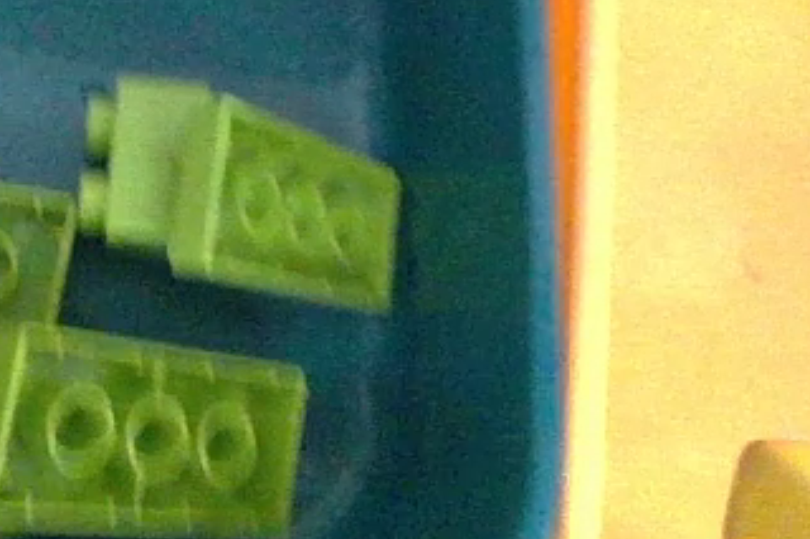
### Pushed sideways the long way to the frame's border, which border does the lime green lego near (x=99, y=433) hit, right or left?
right

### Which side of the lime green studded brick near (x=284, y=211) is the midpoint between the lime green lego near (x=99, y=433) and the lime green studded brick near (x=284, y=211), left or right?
left

